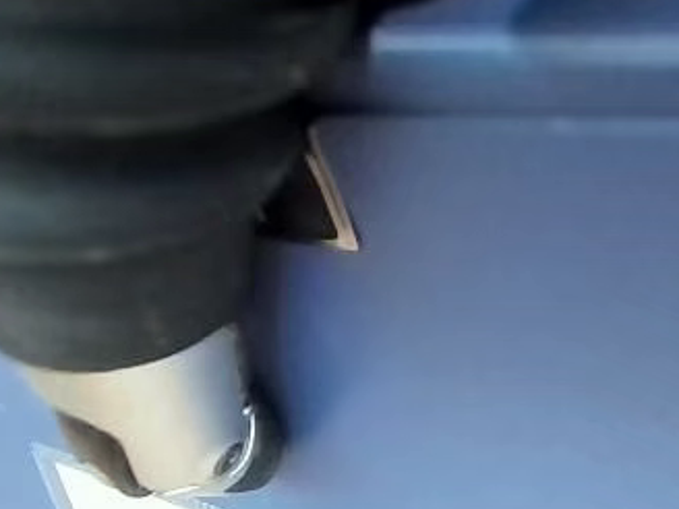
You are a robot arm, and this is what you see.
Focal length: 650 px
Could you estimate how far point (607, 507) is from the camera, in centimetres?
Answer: Approx. 8.0 cm.
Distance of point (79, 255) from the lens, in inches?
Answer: Approx. 2.9 in.
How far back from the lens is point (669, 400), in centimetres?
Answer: Approx. 7.1 cm.
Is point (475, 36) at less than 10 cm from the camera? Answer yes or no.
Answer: Yes.
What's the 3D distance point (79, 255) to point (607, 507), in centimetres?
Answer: Approx. 7.0 cm.
